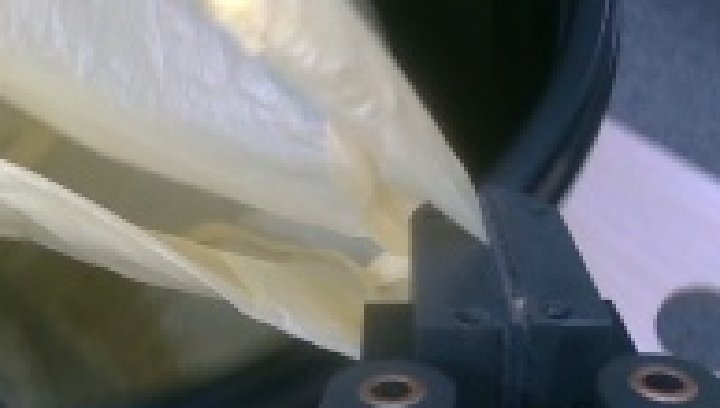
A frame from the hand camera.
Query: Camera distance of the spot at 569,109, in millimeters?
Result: 167 millimeters.
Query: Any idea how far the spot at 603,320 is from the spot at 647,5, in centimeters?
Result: 145.2 centimeters.
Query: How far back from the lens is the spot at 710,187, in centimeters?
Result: 45.2 centimeters.
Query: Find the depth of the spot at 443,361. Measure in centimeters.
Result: 8.0 centimeters.
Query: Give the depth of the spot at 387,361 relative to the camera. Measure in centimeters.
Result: 7.5 centimeters.
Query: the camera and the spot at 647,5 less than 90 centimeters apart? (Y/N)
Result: N.
